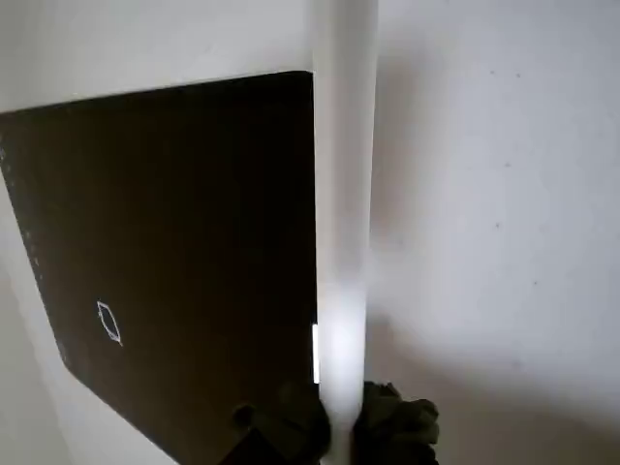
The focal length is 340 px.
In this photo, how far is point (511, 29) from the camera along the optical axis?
95 millimetres

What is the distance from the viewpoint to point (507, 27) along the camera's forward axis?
0.095 meters
